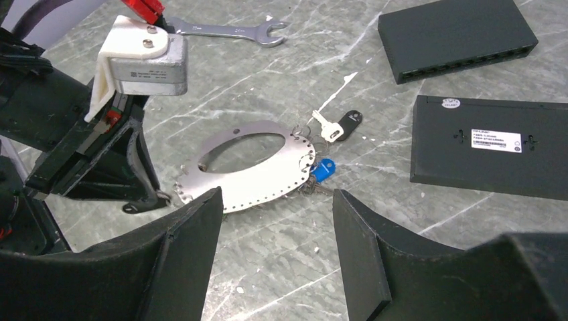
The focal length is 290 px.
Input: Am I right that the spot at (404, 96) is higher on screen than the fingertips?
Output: Yes.
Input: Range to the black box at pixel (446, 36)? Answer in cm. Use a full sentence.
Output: The camera sees the black box at pixel (446, 36) at a depth of 35.9 cm.
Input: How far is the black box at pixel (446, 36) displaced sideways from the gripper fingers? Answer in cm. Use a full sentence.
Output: The left/right gap between the gripper fingers and the black box at pixel (446, 36) measures 20.0 cm right.
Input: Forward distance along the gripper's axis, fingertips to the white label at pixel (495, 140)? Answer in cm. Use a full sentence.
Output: Along the tool axis, the white label at pixel (495, 140) sits beyond the tool tip by 12.8 cm.
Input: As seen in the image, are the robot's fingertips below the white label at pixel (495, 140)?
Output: Yes.
